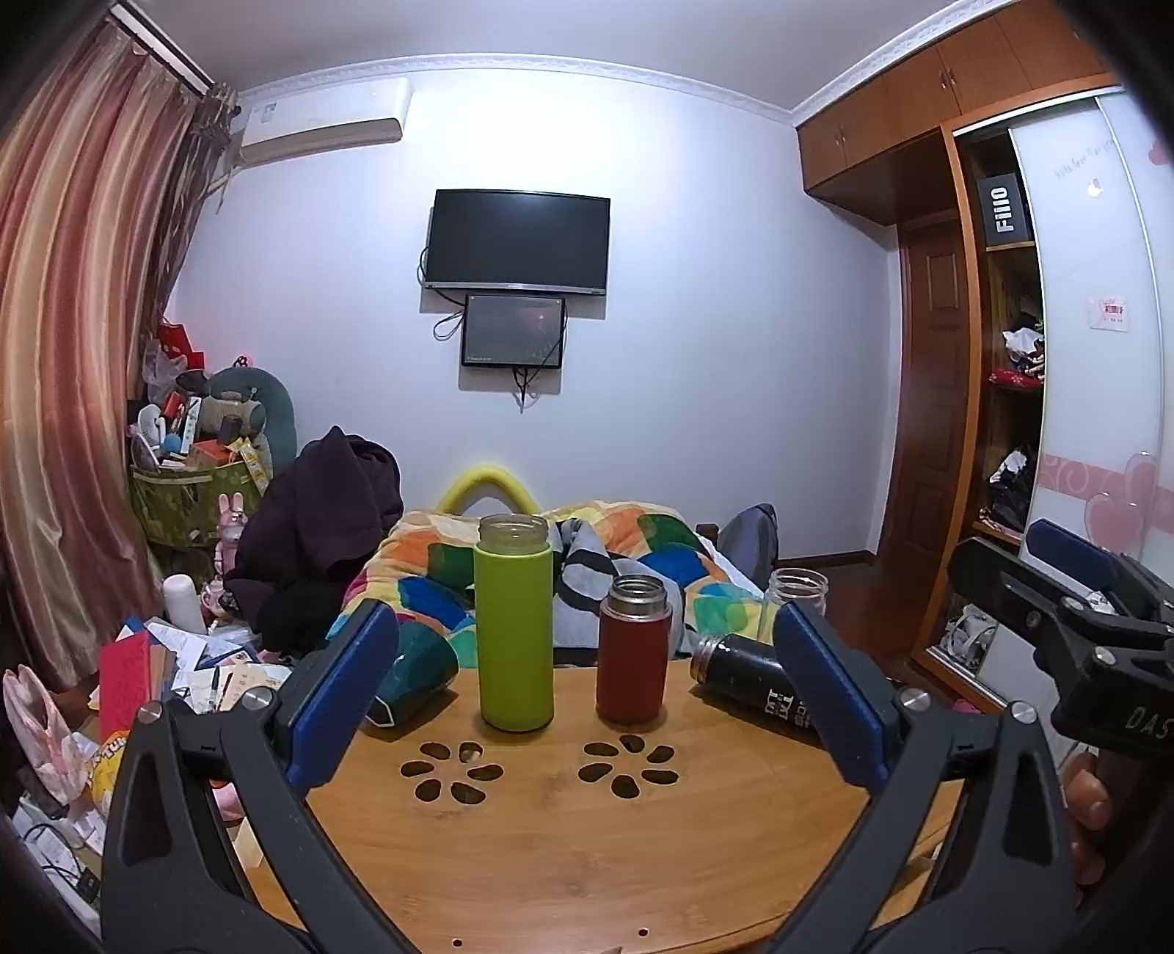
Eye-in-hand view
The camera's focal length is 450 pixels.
Hey, how wide's the tall green cup?
1: 0.03 m 2: 0.06 m
2
